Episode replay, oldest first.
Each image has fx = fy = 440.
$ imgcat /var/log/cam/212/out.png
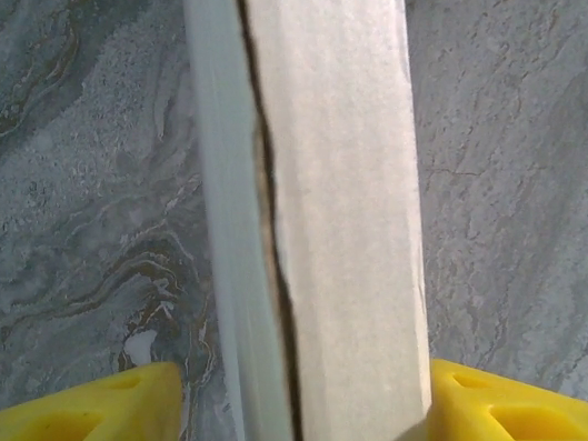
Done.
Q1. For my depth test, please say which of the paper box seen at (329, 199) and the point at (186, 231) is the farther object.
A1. The point at (186, 231).

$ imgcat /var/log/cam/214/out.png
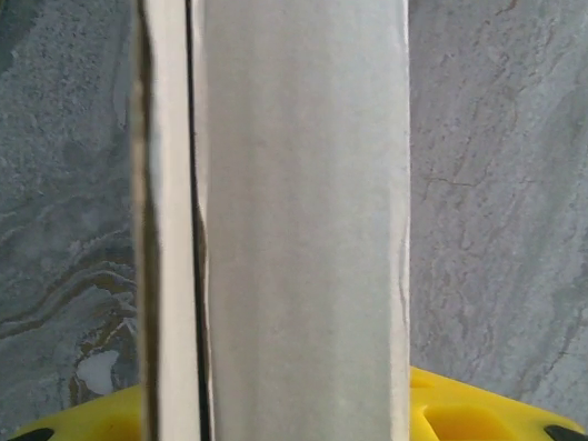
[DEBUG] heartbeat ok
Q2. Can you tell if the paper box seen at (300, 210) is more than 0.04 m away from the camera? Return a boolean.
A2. True

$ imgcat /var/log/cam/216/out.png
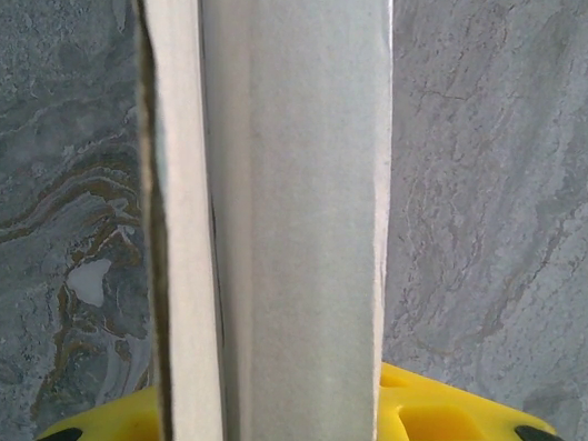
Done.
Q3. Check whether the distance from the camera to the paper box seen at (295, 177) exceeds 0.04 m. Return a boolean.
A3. True

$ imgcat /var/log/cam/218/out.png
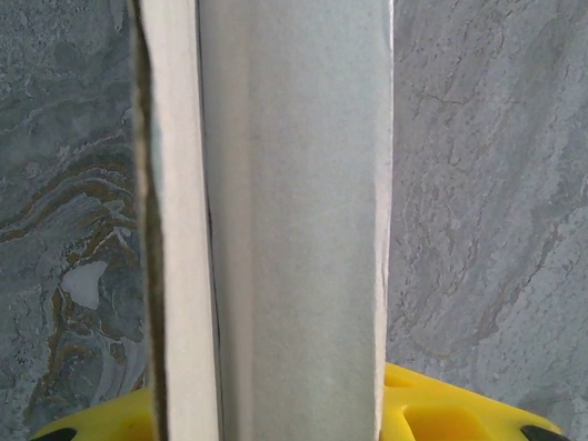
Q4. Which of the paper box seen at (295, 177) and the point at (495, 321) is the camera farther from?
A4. The point at (495, 321).

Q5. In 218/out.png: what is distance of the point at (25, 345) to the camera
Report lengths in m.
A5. 0.188 m.

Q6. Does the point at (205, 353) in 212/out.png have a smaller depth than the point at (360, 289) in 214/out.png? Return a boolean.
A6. False

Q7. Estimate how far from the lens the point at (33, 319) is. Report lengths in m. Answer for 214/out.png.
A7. 0.193 m.

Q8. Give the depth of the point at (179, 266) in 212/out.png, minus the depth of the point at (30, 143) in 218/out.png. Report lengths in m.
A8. 0.035 m.

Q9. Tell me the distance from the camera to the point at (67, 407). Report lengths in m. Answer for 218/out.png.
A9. 0.191 m.

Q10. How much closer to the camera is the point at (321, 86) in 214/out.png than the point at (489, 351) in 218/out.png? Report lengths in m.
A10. 0.141 m.

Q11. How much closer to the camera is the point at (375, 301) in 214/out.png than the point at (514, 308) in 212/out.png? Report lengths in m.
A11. 0.121 m.

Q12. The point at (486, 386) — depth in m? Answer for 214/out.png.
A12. 0.188 m.

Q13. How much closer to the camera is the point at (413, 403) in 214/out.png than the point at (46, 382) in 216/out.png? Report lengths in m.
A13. 0.123 m.

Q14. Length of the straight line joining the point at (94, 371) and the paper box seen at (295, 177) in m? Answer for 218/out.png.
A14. 0.178 m.

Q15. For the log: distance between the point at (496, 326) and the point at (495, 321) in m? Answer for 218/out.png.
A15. 0.002 m.

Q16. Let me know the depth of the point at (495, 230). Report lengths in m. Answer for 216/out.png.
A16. 0.195 m.

